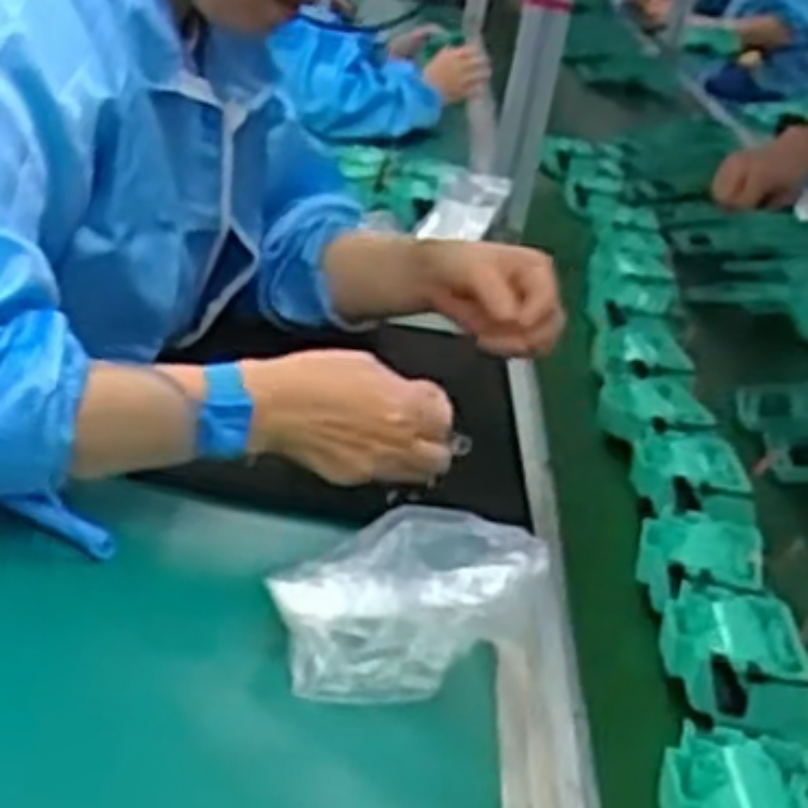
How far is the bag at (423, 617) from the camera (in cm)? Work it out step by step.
Endpoints: (290, 684), (544, 544)
True span ≈ 14.2 cm
Span in pixels = √((544 - 290)² + (684 - 544)²) = 290 px
Focal length ≈ 1470 px
Distance = focal length × true span / span in pixels = 1470 × 14.2 / 290 = 72.0 cm
